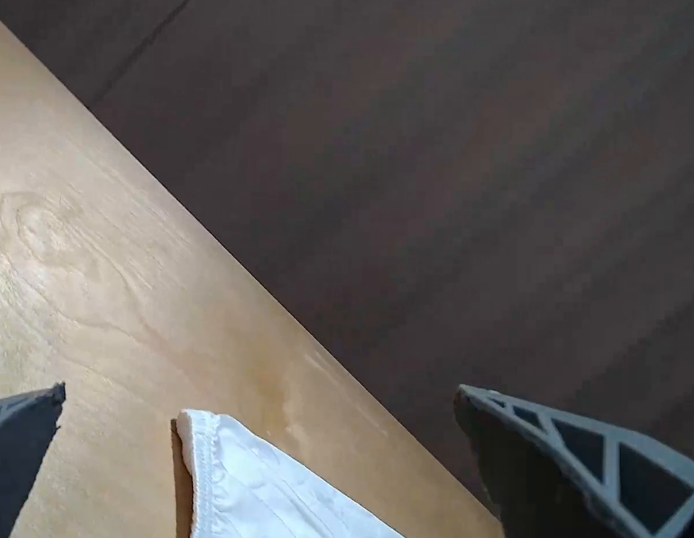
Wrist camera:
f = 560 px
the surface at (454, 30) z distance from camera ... 904 millimetres.
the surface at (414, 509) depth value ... 438 millimetres.
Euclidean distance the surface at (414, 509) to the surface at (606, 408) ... 886 millimetres.
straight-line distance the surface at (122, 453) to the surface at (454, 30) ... 868 millimetres.
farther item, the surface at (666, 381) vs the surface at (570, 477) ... The surface at (666, 381).
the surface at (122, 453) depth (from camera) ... 225 millimetres.
